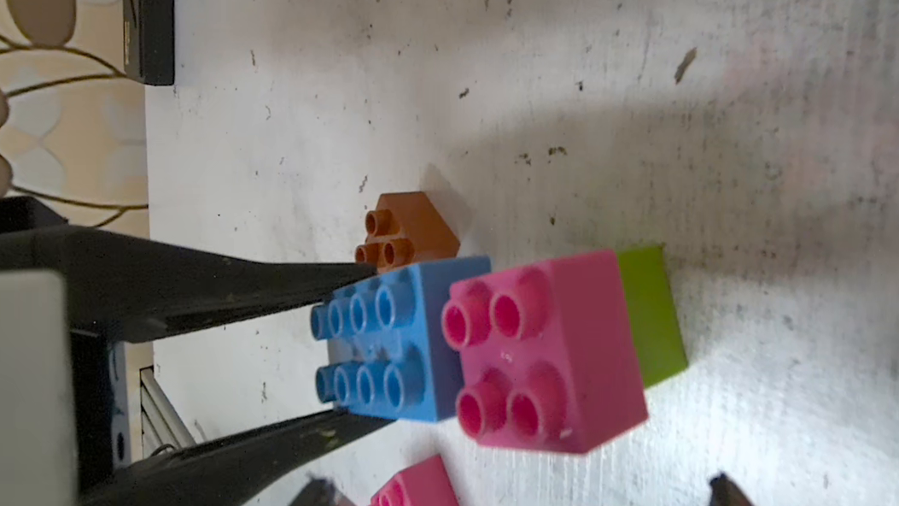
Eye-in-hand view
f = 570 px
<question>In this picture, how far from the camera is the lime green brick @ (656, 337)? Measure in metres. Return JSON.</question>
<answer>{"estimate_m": 0.141}</answer>
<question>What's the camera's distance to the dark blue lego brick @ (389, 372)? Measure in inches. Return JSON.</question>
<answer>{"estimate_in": 5.8}</answer>
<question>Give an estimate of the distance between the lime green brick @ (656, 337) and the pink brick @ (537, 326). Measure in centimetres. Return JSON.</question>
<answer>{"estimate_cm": 4.7}</answer>
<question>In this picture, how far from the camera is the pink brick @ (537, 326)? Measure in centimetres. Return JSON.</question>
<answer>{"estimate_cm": 10.7}</answer>
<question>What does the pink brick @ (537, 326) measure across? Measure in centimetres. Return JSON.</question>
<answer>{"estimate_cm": 3.6}</answer>
